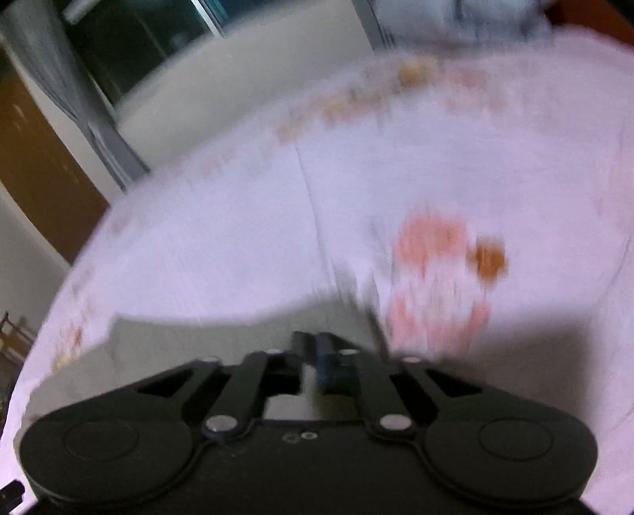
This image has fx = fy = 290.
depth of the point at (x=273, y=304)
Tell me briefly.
From where the picture was taken, the point at (x=273, y=304) is about 28.0 centimetres away.
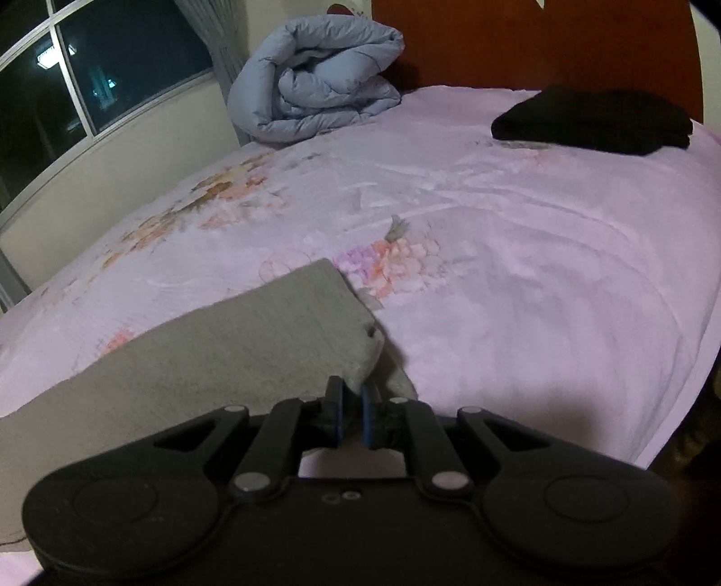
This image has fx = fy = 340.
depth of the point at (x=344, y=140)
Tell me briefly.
From where the picture was taken, the point at (x=344, y=140) is about 64.4 centimetres away.
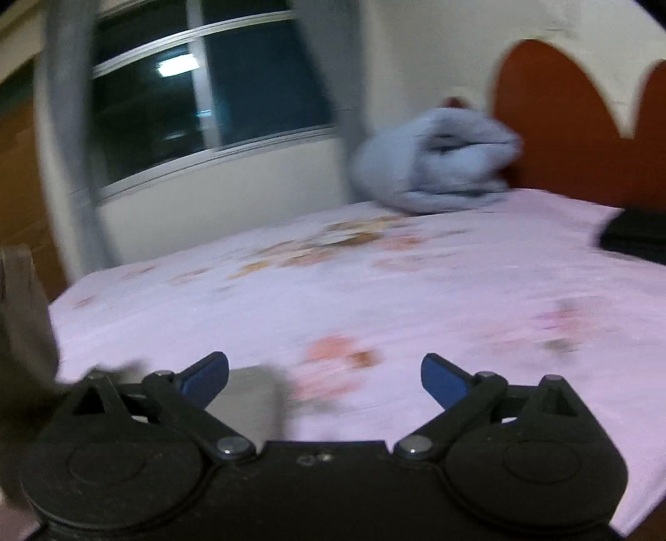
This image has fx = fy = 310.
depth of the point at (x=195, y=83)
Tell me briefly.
From where the picture was taken, the point at (x=195, y=83) is about 148.1 centimetres away.
